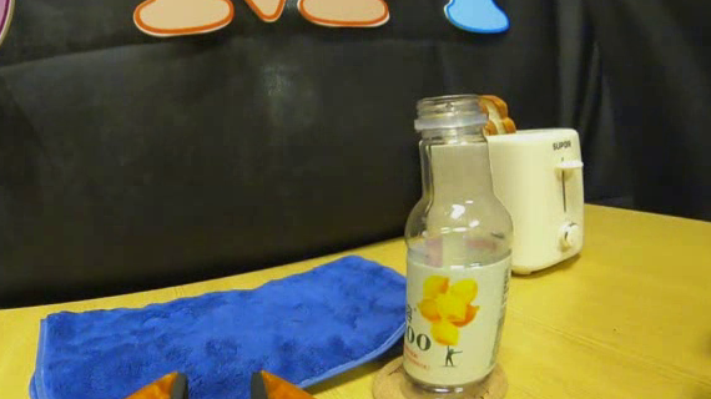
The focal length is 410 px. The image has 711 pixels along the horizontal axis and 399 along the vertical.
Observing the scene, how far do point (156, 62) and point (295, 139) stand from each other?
0.191 metres

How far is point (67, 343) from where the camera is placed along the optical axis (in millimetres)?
221

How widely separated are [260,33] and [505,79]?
0.442 meters

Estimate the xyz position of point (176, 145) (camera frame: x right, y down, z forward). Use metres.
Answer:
(-0.193, -0.070, 0.401)

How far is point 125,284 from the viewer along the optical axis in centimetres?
40.8

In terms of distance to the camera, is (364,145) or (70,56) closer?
(70,56)

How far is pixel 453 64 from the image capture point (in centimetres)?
58.1

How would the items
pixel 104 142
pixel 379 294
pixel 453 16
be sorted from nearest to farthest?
pixel 379 294 → pixel 104 142 → pixel 453 16

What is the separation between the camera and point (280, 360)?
22.9cm

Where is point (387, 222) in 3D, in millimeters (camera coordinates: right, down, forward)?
(46, 36, 564)

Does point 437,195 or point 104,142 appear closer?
point 437,195

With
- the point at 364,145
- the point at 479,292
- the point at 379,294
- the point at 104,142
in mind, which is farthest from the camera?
the point at 364,145

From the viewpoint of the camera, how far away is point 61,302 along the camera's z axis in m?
0.371

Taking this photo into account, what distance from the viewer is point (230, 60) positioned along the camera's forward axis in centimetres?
41.2

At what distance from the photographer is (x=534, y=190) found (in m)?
0.372

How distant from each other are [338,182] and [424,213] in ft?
1.070

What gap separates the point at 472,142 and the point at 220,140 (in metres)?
0.319

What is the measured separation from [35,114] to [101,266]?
0.714 ft

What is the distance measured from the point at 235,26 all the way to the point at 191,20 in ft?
0.172

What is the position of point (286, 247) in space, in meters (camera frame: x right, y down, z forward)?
(-0.087, 0.069, 0.499)

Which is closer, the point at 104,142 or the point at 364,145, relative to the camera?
the point at 104,142

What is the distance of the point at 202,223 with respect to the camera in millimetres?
436

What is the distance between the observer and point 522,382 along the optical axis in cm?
22.0
